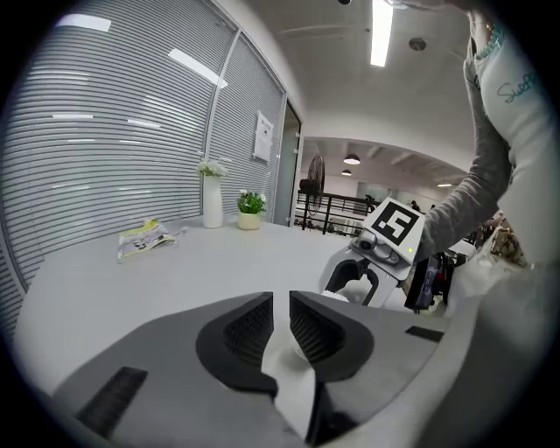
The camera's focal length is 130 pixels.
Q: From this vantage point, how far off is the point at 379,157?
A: 3257mm
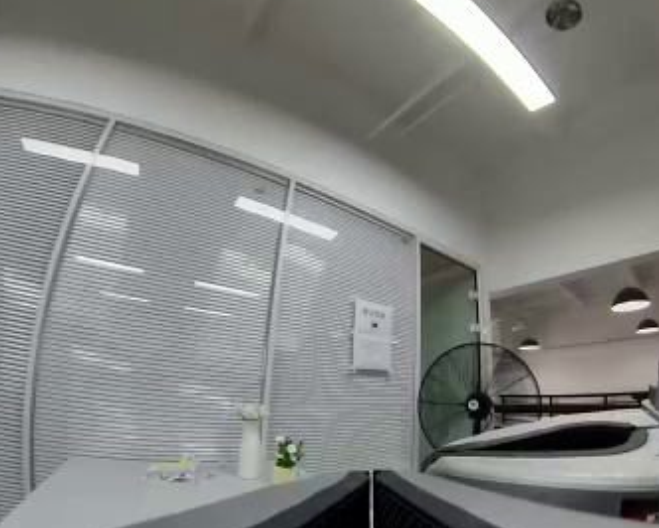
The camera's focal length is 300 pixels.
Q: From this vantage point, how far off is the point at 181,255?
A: 1534mm
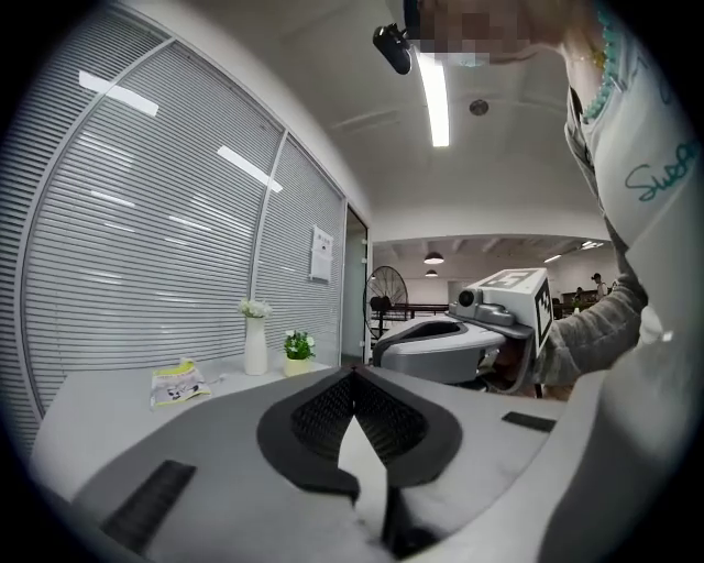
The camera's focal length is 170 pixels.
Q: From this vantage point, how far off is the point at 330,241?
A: 1726mm
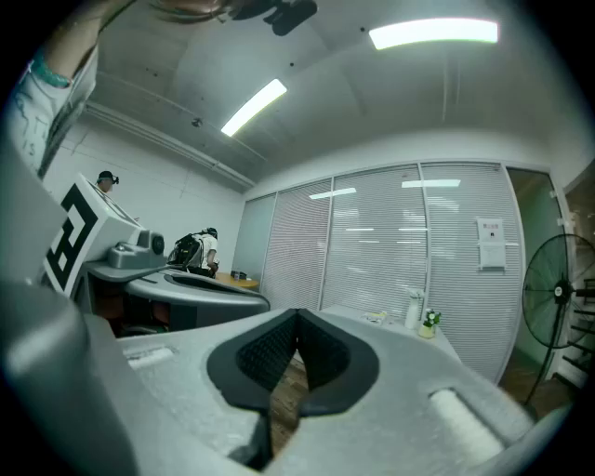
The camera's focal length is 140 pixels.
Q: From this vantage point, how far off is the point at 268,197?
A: 2764mm
